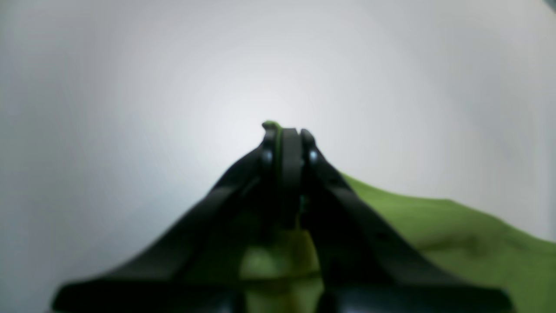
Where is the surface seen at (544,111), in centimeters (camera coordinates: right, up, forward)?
(24.4, 4.4, 21.5)

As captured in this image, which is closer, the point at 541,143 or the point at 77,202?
the point at 77,202

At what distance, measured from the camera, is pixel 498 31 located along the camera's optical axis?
0.24 m

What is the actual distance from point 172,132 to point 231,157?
0.134ft

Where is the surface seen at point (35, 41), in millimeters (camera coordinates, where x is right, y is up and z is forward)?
(-165, 79, 154)

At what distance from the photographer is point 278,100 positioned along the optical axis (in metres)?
0.17

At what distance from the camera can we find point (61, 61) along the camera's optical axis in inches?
6.00

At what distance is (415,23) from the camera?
21.9 cm

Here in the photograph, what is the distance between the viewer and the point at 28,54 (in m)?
0.15

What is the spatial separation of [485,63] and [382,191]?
178mm

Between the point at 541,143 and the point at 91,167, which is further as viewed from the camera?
the point at 541,143

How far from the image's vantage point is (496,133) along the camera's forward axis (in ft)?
0.64

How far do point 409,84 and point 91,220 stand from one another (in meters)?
0.24

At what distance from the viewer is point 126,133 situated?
0.14 metres

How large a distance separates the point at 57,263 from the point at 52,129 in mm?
77

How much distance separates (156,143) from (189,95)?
39 millimetres

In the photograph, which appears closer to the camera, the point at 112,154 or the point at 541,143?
the point at 112,154

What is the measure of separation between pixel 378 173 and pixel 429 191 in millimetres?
40

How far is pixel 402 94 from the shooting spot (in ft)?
0.63

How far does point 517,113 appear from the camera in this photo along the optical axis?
0.21 metres

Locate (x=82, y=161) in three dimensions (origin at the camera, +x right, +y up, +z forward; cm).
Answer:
(-11.7, -0.1, 13.6)
